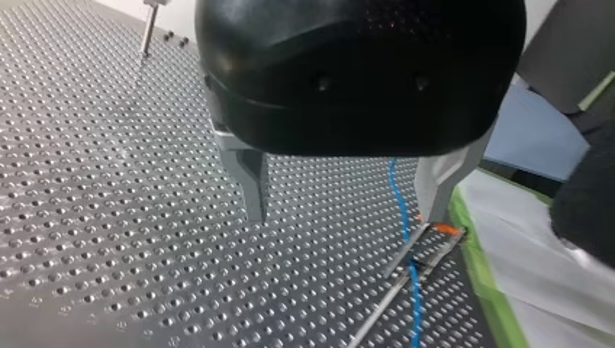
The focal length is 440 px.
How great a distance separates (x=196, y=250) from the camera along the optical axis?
415mm

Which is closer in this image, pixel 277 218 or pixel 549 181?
pixel 277 218

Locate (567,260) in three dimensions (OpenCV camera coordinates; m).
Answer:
(0.461, 0.131, 0.798)

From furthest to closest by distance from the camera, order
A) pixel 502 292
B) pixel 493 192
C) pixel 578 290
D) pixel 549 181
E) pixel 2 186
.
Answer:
pixel 549 181 → pixel 493 192 → pixel 578 290 → pixel 502 292 → pixel 2 186

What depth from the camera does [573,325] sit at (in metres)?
0.602

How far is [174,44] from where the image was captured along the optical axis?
0.815 m

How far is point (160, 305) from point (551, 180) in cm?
96.1

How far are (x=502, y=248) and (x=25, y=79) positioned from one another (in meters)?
0.704

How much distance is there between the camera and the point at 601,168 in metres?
0.849

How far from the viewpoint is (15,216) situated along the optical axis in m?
0.361

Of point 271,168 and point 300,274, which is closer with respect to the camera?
point 300,274

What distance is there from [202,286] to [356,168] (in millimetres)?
376

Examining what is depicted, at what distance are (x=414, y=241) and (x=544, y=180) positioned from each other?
87.0cm

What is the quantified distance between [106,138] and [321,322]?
0.312 m

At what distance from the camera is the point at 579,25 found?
131.7 centimetres

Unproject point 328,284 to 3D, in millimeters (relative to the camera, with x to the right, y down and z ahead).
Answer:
(17, 101, 458)

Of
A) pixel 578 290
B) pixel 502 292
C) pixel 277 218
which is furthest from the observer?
pixel 578 290

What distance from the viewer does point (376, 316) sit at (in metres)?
0.347

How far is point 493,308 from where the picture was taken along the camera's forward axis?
0.546m

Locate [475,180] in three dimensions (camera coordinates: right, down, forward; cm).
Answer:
(33.1, -1.5, 89.9)

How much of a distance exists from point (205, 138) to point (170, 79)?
0.540 ft

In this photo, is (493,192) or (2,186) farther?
(493,192)

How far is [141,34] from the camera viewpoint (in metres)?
0.785
